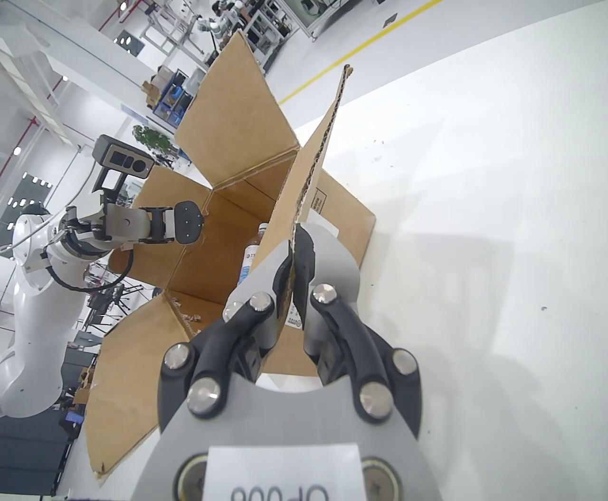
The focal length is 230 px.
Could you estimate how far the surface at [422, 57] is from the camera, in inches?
51.3 in.
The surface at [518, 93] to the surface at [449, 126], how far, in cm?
8.2 cm.
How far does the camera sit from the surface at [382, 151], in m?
0.381 m.
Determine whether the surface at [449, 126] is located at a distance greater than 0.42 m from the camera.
No.
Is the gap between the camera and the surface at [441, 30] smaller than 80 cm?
No.
